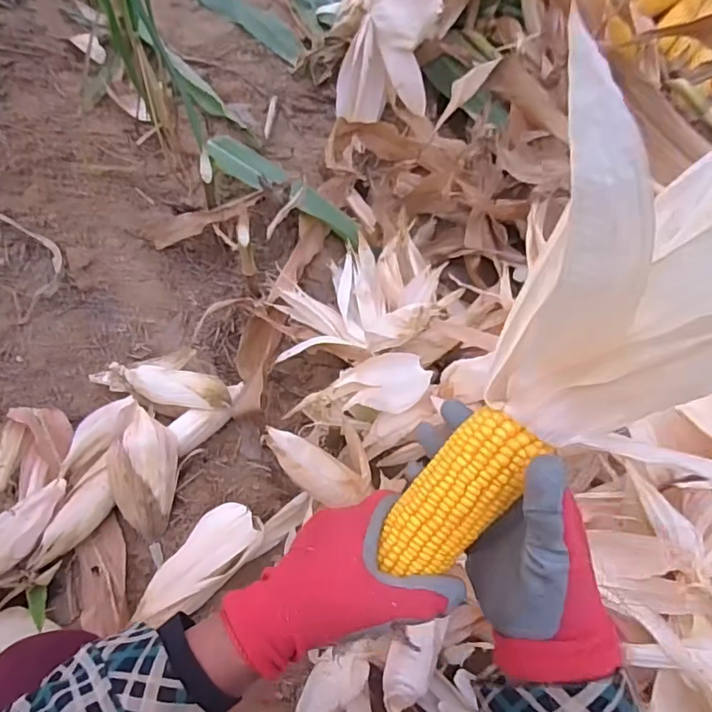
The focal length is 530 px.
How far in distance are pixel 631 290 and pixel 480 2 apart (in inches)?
56.27

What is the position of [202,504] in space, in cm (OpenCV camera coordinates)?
(-23.7, 23.3, 77.2)

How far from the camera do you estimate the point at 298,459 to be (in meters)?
0.726

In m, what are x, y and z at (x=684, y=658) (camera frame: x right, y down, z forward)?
(0.349, 0.327, 0.553)

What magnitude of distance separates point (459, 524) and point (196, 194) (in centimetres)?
110.4

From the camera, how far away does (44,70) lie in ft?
4.574

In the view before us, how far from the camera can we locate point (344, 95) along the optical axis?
1.358 m

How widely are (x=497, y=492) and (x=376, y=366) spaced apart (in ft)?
1.747

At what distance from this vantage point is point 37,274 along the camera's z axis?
101.5 cm

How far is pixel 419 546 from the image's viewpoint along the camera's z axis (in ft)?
0.980

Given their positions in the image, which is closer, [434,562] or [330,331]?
[434,562]

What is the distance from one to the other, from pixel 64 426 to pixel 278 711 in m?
0.550

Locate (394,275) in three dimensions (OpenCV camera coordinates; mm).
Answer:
(58, -117, 939)

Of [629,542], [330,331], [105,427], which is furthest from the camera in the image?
[330,331]

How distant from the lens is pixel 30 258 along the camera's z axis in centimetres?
105.0

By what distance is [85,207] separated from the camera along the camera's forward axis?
1.145m

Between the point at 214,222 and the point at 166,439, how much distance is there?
47.2 centimetres

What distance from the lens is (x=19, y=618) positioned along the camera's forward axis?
25.69 inches

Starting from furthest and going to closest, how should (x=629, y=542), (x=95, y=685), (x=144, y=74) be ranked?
(x=144, y=74), (x=629, y=542), (x=95, y=685)

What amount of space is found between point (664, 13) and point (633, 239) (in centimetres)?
158.4

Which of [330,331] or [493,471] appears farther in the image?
[330,331]

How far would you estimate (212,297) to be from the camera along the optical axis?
3.495ft

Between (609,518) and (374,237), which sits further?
(374,237)
